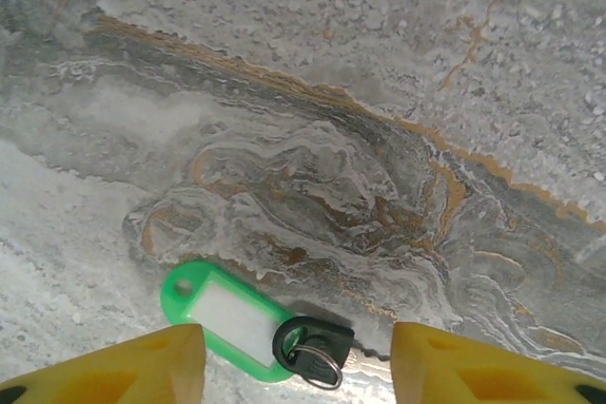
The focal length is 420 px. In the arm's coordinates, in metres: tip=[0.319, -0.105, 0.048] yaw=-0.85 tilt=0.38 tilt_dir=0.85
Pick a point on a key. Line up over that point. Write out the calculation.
Key: at (231, 318)
Where the gripper would land: (302, 300)
Error right in the picture ~ -0.022 m
Error up in the picture ~ -0.005 m
Picture right, in the arm's axes = (cos(yaw), sin(yaw)) = (cos(-0.85), sin(-0.85)) = (0.660, -0.751)
Picture up, in the arm's axes = (-sin(yaw), cos(yaw)) = (0.751, 0.660)
Move = error right * picture right + error up * picture up = -0.022 * (0.660, -0.751) + (-0.005) * (0.751, 0.660) = (-0.018, 0.013) m
Target = tip + move = (0.319, -0.105) + (-0.018, 0.013) = (0.301, -0.092) m
Distance to move = sqrt((-0.018)**2 + 0.013**2) = 0.022 m
Lined up already (within 0.02 m)? 0.022 >= 0.02, so no
